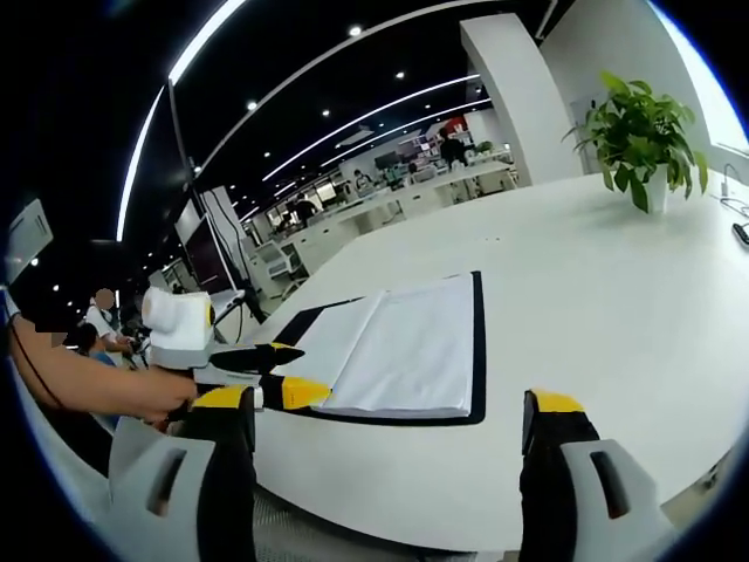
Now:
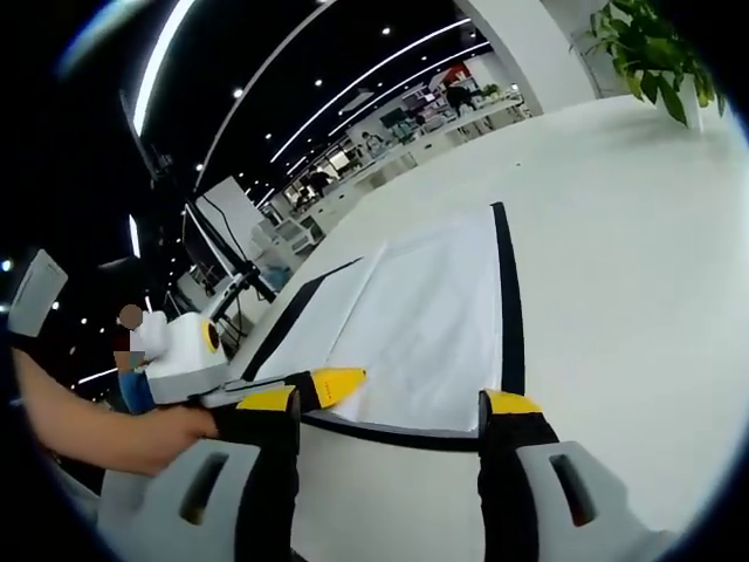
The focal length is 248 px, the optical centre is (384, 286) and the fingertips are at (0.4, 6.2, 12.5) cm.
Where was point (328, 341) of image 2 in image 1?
[337, 364]
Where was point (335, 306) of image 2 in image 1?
[338, 336]
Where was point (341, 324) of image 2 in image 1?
[348, 352]
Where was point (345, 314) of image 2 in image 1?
[351, 345]
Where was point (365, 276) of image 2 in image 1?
[367, 316]
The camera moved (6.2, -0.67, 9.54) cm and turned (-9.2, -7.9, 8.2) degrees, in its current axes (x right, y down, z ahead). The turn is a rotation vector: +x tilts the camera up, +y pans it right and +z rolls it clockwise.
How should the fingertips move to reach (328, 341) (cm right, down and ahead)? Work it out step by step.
Match in image 1: (337, 364)
Lens distortion: small
Corrected for the turn = (337, 364) rotated by (9.2, 7.9, -8.2) degrees = (381, 324)
Parallax in x = 381 - 328 = 53 px
Pixels from centre = 381 - 384 = -3 px
Depth = (focal length * move right - pixels from centre * move ahead) / parallax = (248 * 6.2 - (-3) * 9.54) / 53 = (1537.6 - (-28.62)) / 53 = 1566.22 / 53 = 29.6 cm
Right of the camera ≈ -7.0 cm
Down from the camera ≈ 6.8 cm
From the fingertips = (right, down, depth) - fingertips = (-7.0, 6.8, 29.6) - (0.4, 6.2, 12.5) = (-7.4, 0.6, 17.1) cm
Between the fingers? no
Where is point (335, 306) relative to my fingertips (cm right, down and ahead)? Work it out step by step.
Match in image 1: (338, 336)
Lens distortion: small
Corrected for the turn = (338, 336) rotated by (9.2, 7.9, -8.2) degrees = (378, 299)
Parallax in x = 378 - 335 = 43 px
Pixels from centre = 378 - 384 = -6 px
Depth = (focal length * move right - pixels from centre * move ahead) / parallax = (248 * 6.2 - (-6) * 9.54) / 43 = (1537.6 - (-57.24)) / 43 = 1594.84 / 43 = 37.1 cm
Right of the camera ≈ -7.6 cm
Down from the camera ≈ 3.0 cm
From the fingertips = (right, down, depth) - fingertips = (-7.6, 3.0, 37.1) - (0.4, 6.2, 12.5) = (-8.0, -3.2, 24.6) cm
Between the fingers? no
